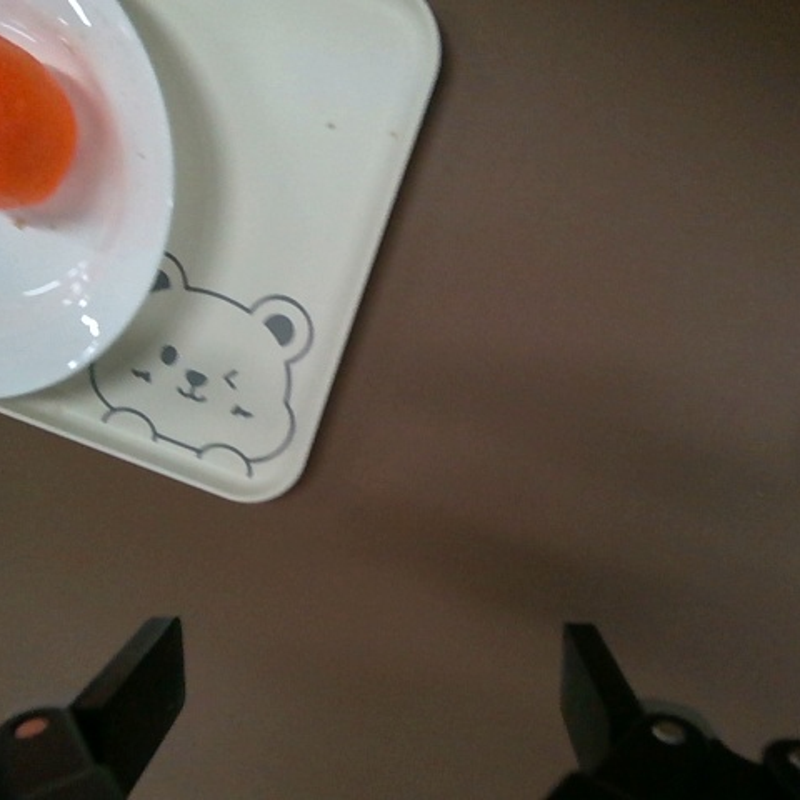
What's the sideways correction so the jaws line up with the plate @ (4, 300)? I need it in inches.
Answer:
8.2 to the left
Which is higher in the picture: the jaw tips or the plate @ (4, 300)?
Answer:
the plate @ (4, 300)
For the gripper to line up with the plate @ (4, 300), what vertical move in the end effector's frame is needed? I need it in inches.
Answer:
3.7 up
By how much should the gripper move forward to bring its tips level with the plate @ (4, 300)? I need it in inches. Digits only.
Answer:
7.5
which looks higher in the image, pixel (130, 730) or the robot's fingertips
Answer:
the robot's fingertips
